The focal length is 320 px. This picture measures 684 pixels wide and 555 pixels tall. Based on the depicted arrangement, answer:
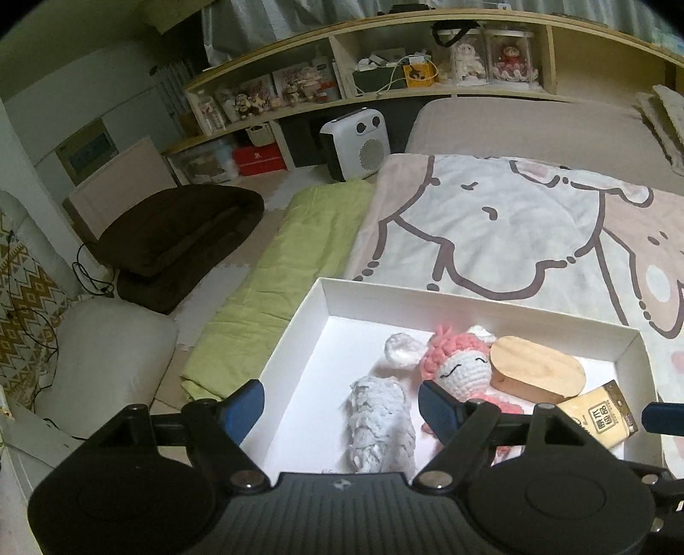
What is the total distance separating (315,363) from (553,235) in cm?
34.4

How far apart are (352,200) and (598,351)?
2.036 feet

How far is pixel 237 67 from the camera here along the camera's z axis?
90.1 centimetres

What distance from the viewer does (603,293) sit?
275 millimetres

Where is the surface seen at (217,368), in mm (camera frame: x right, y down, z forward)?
(-207, 94, 499)

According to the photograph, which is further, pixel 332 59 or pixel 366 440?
pixel 332 59

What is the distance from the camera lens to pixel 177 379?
64.9cm

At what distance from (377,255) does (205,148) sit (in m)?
1.321

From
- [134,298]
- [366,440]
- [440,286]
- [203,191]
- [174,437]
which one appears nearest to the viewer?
[174,437]

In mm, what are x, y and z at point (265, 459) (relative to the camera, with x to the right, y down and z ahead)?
(-61, 119, 232)

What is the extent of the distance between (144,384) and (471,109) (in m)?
1.085

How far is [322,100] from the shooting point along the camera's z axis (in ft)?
3.199

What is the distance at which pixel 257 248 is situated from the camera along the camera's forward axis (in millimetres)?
900

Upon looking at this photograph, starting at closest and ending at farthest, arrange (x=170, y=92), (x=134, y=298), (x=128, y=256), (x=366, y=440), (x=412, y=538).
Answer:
(x=412, y=538)
(x=366, y=440)
(x=128, y=256)
(x=134, y=298)
(x=170, y=92)

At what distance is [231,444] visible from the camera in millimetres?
75

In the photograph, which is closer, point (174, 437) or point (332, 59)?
point (174, 437)

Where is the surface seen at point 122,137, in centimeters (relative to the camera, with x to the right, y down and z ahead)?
(-139.6, -111.2, 144.4)

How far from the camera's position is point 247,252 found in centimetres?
89.9

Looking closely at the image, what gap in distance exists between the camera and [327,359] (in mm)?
289

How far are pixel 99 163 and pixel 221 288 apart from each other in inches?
59.26

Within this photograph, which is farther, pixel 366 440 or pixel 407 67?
pixel 407 67

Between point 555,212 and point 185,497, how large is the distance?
504mm

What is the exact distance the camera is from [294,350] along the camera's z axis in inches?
10.49
